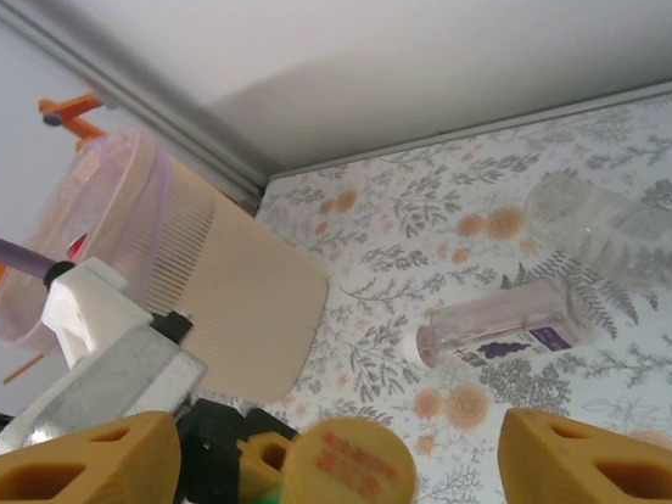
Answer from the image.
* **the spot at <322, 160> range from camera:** 88.8 cm.
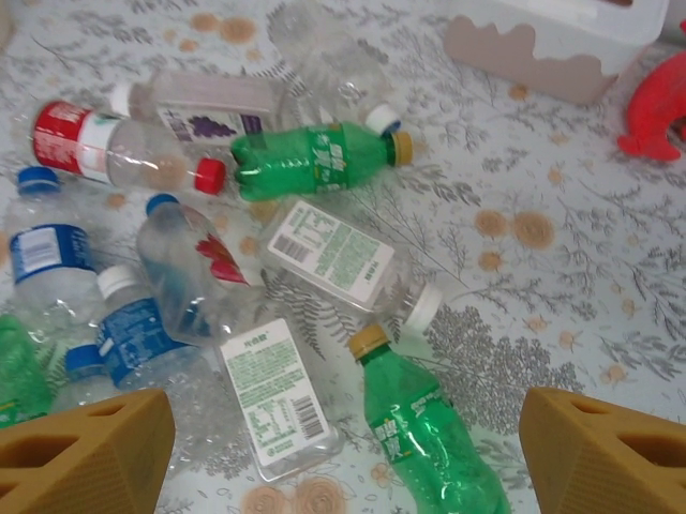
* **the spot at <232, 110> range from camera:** 37.1 cm.
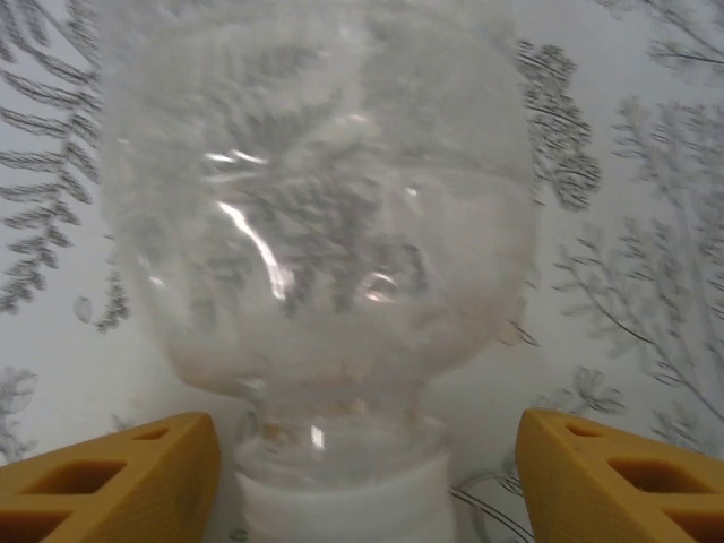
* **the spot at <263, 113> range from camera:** 10.5 cm.
